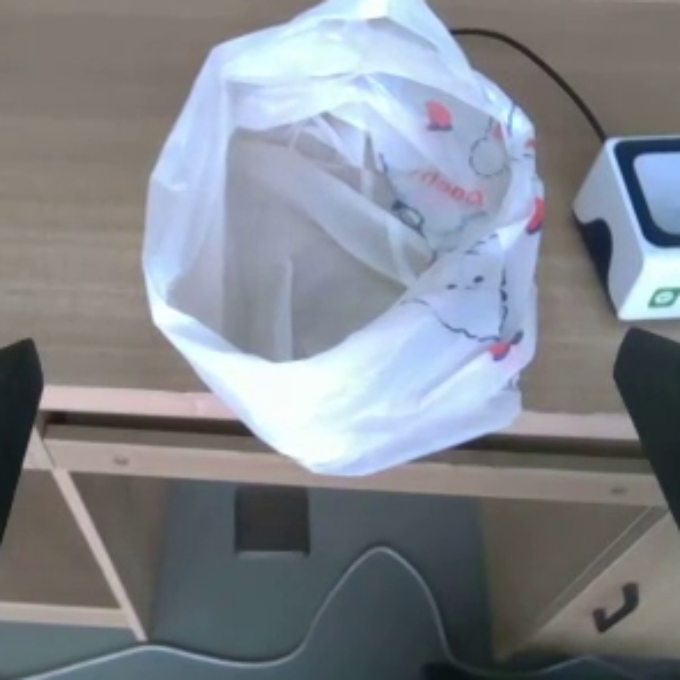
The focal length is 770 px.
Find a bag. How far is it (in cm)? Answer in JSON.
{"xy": [350, 207], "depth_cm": 54.4}
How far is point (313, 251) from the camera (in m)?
0.527
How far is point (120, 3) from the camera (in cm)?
71.3
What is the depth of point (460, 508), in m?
1.188
